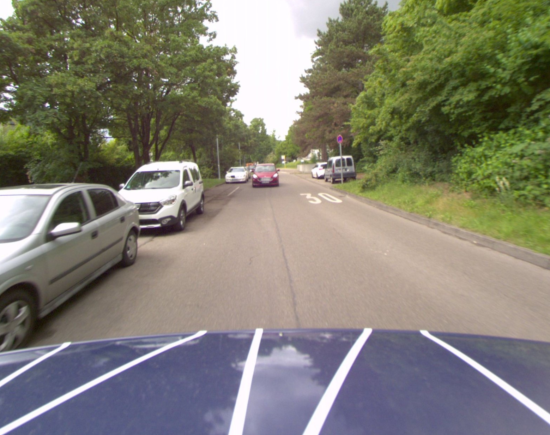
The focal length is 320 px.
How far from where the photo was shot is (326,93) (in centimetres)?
2771

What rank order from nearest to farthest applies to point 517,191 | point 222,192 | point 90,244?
point 90,244 < point 517,191 < point 222,192

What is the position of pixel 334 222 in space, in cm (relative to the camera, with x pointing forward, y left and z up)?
(910, -163, -10)

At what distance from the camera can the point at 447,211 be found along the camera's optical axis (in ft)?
26.3

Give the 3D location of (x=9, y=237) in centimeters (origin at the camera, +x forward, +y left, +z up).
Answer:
(408, 344, -24)

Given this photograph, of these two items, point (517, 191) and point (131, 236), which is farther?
point (517, 191)

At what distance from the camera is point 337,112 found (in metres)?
24.7

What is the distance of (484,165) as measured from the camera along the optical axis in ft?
25.3

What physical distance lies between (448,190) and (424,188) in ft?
3.72

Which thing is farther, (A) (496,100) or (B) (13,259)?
(A) (496,100)

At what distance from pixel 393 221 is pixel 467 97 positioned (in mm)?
3552

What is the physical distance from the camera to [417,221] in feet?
26.8

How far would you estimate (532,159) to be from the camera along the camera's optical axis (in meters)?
5.99

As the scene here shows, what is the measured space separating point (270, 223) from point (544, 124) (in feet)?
21.3

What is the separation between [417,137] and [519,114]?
514cm

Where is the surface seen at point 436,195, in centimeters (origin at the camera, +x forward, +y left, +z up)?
(965, -470, 68)

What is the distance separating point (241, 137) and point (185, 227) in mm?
28020

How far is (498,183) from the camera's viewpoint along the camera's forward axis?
23.5 feet

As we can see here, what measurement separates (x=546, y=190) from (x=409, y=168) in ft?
17.3

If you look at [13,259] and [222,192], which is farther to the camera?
[222,192]

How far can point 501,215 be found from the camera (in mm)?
6516

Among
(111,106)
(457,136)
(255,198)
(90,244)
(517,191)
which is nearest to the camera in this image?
(90,244)

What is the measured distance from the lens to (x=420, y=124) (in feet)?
35.5
